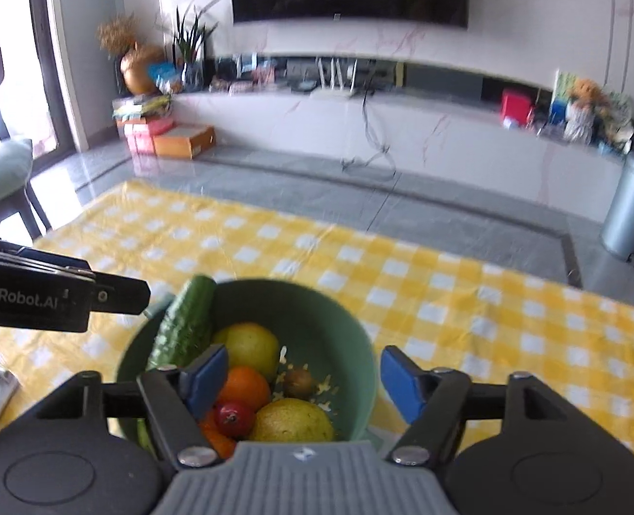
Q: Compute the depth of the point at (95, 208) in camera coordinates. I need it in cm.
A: 61.5 cm
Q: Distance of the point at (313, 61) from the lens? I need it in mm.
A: 1717 mm
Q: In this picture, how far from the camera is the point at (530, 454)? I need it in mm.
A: 51 mm
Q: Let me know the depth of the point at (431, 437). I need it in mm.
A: 62 mm
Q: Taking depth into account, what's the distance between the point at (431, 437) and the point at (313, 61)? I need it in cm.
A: 196.8 cm
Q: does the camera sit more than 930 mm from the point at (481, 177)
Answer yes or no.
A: yes
